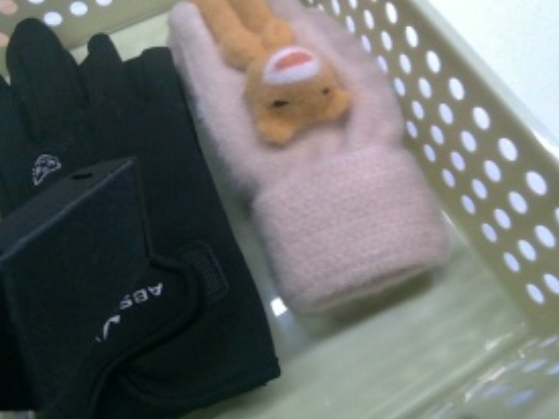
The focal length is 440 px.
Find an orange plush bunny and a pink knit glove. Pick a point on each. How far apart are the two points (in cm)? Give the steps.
Orange plush bunny: pixel (297, 96), depth: about 17.7 cm
Pink knit glove: pixel (350, 224), depth: about 16.7 cm
Offset across the image: about 5.5 cm
Depth offset = 17.7 - 16.7 = 1.0 cm
Distance = sqrt(offset across the image^2 + depth offset^2) = sqrt(5.5^2 + 1.0^2) = 5.6 cm
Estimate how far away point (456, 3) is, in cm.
27.8
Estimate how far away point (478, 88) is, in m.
0.152
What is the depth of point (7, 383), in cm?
6.0
